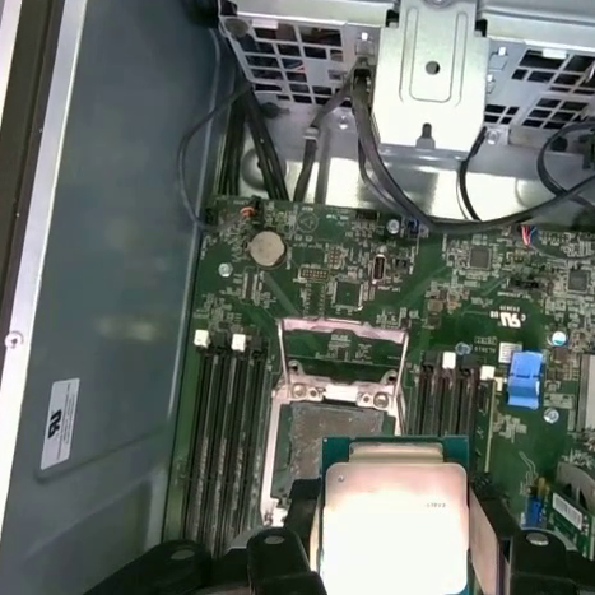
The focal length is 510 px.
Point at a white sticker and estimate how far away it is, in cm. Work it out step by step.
Location: (57, 423)
Edge pixels: (54, 466), (66, 380)
Size in the image = √((66 - 54)² + (466 - 380)²) = 87 px
Real size ≈ 3.0 cm
Distance from the camera = focal length × real size / size in the image = 510 × 3.0 / 87 = 17.6 cm
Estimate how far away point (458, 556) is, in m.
0.15
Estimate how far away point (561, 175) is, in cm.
31.3
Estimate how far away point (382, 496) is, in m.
0.15
